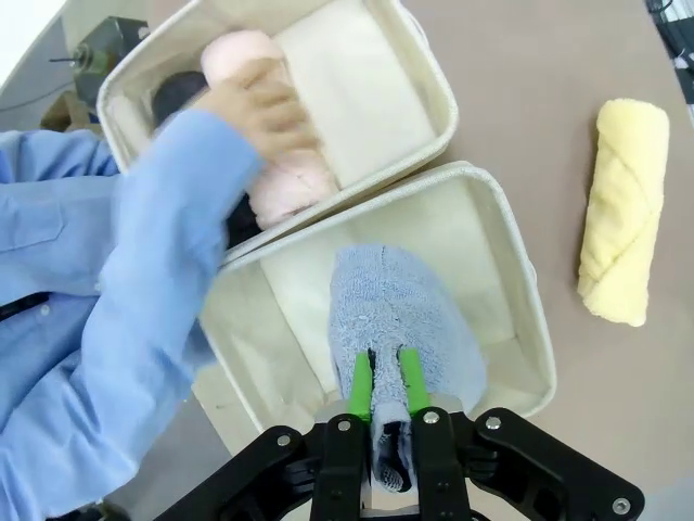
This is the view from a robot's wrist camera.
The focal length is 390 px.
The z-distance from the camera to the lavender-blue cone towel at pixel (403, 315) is 17.6 centimeters.
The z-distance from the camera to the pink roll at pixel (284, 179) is 34.2 centimeters.
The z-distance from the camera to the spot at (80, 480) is 26.7 centimeters.
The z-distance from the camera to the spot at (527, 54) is 35.0 centimeters.
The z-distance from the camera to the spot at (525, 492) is 8.7 centimeters.
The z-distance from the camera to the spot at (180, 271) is 26.6 centimeters.
